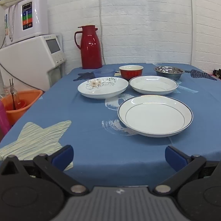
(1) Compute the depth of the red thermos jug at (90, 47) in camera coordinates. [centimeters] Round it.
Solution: Around 86 cm
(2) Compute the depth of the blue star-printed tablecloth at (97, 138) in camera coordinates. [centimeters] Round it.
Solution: Around 31 cm
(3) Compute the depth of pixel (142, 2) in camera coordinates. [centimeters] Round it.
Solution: Around 79 cm
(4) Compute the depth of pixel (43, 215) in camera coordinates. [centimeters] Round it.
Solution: Around 4 cm
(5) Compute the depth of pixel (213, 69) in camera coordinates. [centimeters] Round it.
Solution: Around 97 cm
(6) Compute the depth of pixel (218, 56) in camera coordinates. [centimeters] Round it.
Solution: Around 91 cm
